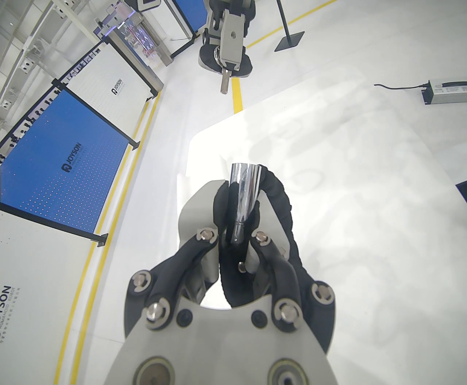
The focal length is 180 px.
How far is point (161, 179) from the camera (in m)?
1.889
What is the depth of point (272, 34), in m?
2.218
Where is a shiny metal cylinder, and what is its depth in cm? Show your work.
Location: (243, 189)
Opposite edges: (239, 244), (246, 163)
Apparent span = √((246 - 239)² + (244 - 163)²) = 81 px
Real span ≈ 5.0 cm
Depth = focal length × real span / apparent span = 180 × 5.0 / 81 = 11.1 cm
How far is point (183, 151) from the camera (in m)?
1.927
